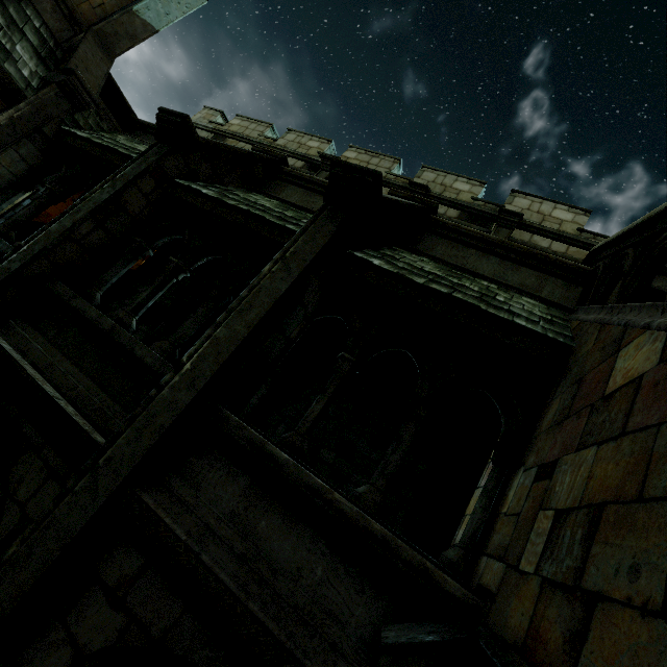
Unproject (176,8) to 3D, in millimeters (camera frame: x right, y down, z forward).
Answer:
(-4108, -8502, 8734)

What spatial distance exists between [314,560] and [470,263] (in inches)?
190

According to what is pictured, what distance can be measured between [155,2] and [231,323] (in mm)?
10004

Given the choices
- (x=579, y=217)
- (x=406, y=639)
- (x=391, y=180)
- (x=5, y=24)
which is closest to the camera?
(x=406, y=639)

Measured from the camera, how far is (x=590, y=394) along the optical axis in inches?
92.6

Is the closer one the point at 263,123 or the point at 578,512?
the point at 578,512

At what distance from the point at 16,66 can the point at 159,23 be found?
4120 millimetres

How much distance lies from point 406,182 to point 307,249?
8671mm

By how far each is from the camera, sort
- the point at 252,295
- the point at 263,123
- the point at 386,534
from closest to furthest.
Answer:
the point at 386,534 < the point at 252,295 < the point at 263,123

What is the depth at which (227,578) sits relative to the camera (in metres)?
2.50

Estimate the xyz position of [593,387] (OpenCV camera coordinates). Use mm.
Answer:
(1844, 381, 2365)

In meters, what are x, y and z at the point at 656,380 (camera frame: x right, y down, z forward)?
(1.60, 0.23, 1.65)

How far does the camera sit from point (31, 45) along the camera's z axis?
6.59 meters

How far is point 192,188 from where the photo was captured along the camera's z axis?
19.6 feet

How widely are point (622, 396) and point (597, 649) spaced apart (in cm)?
127

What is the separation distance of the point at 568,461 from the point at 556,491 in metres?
0.21

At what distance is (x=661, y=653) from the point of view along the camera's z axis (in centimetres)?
93

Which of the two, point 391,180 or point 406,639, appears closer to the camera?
point 406,639

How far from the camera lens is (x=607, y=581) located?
1272 millimetres

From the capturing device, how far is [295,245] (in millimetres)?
4016

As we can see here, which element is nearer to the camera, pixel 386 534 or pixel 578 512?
pixel 578 512

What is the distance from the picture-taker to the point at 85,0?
748cm

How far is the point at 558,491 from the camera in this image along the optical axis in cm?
206
